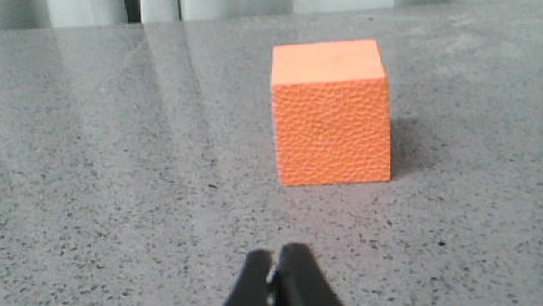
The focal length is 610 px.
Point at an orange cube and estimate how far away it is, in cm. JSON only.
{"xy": [331, 93], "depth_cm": 30.3}
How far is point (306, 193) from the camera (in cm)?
32.1
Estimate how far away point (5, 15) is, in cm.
69.8
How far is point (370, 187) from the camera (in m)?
0.321
